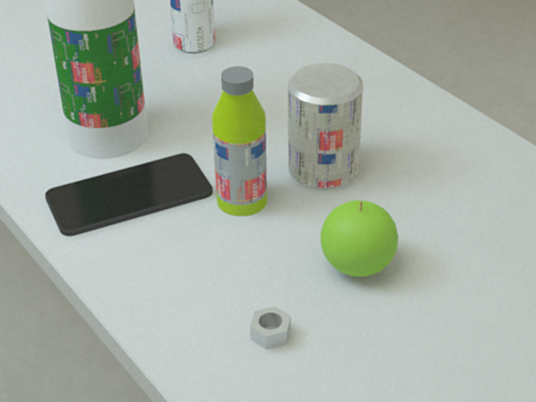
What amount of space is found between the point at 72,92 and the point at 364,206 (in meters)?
0.336

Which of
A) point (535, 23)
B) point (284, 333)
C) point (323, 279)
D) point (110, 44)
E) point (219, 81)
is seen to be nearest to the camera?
point (284, 333)

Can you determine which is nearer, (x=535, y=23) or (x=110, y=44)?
(x=110, y=44)

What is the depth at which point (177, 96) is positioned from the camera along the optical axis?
1182mm

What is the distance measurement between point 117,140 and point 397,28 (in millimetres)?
1589

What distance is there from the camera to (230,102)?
93.8 centimetres

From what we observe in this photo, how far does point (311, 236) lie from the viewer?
0.983 metres

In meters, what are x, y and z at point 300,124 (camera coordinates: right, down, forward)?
(0.032, -0.075, 0.998)

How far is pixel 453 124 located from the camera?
1130 mm

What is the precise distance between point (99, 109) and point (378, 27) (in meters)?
1.604

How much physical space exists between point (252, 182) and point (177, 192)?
0.288 ft

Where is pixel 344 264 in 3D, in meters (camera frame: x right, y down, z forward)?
(0.068, 0.056, 0.907)

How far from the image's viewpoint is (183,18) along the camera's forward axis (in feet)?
4.019

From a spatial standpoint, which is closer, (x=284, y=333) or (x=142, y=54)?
(x=284, y=333)

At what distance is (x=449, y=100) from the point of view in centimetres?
116.9

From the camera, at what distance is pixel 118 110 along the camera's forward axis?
1.056 metres

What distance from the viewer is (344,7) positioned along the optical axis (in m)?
2.631
